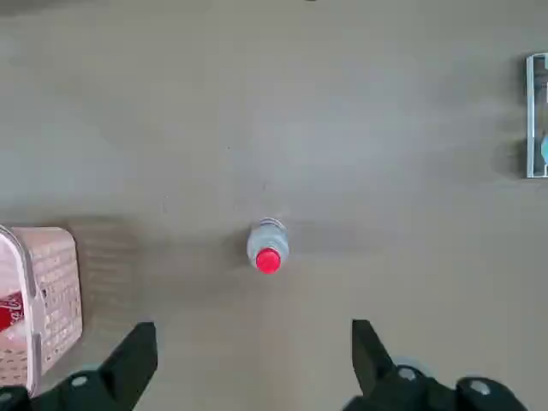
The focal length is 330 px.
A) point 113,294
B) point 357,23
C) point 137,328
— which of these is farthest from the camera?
point 113,294

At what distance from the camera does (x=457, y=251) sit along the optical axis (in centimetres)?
64.2

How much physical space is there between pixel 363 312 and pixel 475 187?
0.32m

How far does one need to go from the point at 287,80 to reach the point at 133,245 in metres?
0.43

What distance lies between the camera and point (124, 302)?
2.136 feet

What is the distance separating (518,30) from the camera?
605mm

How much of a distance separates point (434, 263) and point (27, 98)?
839 millimetres

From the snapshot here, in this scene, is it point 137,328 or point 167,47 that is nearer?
point 137,328

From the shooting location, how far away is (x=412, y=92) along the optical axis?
24.31 inches

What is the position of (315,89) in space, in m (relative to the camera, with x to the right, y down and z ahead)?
(0.075, -0.220, 0.618)

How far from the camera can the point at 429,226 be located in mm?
638

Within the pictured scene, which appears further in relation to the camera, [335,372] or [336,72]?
[335,372]

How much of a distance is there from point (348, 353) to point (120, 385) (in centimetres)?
62.7

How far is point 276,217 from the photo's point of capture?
63.8cm

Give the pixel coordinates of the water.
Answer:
[267, 249]

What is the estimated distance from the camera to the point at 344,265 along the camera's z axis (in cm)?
64.5

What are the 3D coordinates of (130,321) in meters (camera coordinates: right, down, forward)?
(-0.287, 0.228, 0.654)

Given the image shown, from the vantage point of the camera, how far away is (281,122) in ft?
2.05
